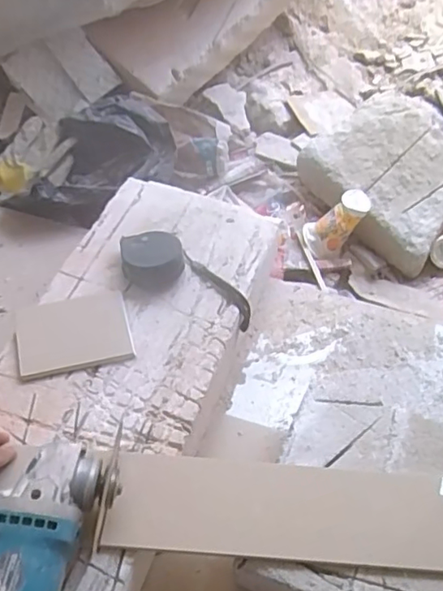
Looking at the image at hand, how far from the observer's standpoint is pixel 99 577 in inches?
16.48

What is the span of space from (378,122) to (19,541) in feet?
2.408

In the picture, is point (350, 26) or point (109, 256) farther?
point (350, 26)

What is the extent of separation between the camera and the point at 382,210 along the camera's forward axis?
2.549 feet

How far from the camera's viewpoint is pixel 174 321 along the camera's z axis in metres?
0.581

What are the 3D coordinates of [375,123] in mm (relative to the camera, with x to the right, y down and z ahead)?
(228, -250, 845)

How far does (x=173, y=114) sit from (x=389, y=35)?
488mm

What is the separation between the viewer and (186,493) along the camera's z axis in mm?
455

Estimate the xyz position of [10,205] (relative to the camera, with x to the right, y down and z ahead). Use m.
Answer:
(-0.268, -0.111, 0.763)

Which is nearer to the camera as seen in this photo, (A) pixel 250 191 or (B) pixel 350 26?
(A) pixel 250 191

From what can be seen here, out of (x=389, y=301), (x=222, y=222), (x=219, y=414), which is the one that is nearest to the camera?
(x=219, y=414)

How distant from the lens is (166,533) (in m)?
0.431

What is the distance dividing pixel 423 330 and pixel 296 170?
1.168 feet

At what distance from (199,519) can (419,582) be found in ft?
0.592

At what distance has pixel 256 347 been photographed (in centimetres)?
64.6

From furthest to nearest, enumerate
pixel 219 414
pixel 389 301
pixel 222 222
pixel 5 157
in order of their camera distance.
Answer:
pixel 5 157 → pixel 389 301 → pixel 222 222 → pixel 219 414

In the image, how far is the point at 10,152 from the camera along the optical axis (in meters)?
0.861

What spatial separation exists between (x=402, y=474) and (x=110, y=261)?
1.240 feet

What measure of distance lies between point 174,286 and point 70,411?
172 mm

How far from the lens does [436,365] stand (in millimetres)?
622

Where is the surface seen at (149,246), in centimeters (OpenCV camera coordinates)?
(-7.4, -4.9, 60.6)

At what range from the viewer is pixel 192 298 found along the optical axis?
1.971 feet

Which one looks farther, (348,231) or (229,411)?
(348,231)
